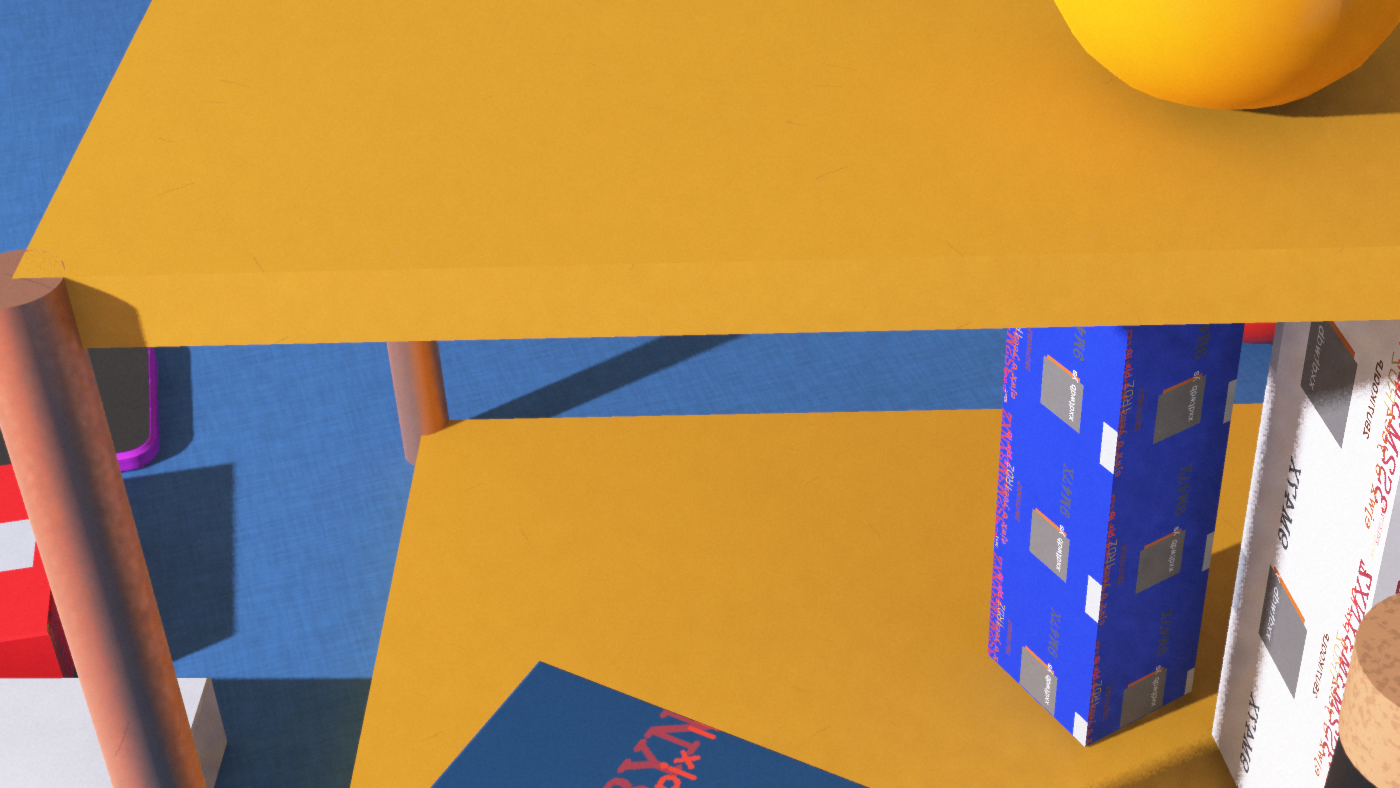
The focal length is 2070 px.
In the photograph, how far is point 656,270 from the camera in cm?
32.8

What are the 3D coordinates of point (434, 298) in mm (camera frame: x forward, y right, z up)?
(332, -43, 15)

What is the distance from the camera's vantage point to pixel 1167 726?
1.915 ft

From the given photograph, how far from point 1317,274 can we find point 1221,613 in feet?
1.017

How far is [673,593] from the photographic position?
636 millimetres

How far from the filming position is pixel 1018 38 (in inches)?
15.04

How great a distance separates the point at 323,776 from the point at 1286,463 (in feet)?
0.939

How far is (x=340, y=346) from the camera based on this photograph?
77.1 cm

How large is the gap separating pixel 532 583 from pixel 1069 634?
0.171 meters

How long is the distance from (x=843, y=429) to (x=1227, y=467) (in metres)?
0.126

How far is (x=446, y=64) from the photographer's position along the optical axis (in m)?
0.383

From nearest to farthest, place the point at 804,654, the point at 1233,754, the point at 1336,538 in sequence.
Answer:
the point at 1336,538
the point at 1233,754
the point at 804,654

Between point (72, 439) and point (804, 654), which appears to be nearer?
point (72, 439)

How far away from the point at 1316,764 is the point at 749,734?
160mm

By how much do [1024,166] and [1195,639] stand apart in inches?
10.63

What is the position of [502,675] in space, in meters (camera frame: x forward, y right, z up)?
(0.610, -0.058, -0.083)

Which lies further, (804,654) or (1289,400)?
(804,654)

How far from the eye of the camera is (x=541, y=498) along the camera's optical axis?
67.4 centimetres

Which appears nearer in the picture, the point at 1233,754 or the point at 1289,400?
the point at 1289,400

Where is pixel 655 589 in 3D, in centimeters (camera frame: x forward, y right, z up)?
(63.7, -1.4, -6.0)

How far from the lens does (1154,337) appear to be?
498mm

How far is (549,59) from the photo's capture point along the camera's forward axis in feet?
1.257

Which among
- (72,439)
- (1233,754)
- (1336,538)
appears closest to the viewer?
(72,439)
